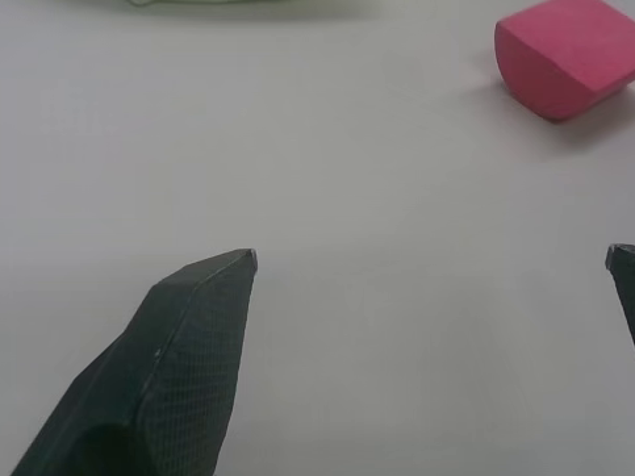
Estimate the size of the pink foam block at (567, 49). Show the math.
Real size ≈ 5.4 cm
Opposite edges: (507, 86), (624, 16)
Size in the image = √((624 - 507)² + (86 - 16)²) = 136 px
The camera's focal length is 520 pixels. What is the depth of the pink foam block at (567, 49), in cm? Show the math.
Depth = focal length · real size / size in the image = 520 · 5.4 / 136 = 20.6 cm
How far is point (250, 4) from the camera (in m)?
0.246
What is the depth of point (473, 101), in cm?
20.6
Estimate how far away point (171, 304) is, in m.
0.070
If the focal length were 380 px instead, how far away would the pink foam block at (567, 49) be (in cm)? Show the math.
Depth = focal length · real size / size in the image = 380 · 5.4 / 136 = 15.1 cm
